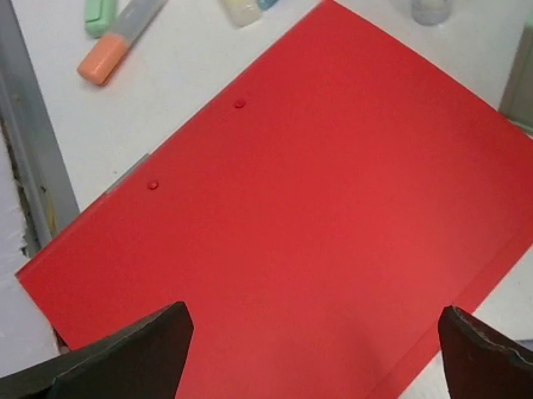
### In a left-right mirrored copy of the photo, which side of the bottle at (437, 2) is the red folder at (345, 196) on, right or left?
right

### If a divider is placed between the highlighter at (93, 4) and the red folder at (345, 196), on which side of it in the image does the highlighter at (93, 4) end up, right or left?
left

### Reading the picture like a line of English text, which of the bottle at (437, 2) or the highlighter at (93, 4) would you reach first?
the highlighter

